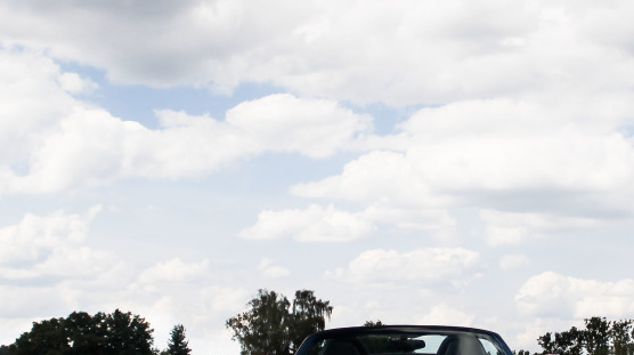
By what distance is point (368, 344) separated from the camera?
7.90 meters

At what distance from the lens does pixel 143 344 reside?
81748 millimetres

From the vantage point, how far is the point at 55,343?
255 feet

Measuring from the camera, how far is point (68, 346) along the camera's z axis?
78270 millimetres

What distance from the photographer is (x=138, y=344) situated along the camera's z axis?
81404 millimetres

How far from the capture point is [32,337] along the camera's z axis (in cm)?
7696

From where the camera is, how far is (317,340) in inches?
287

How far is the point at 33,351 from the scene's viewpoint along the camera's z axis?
76814 millimetres
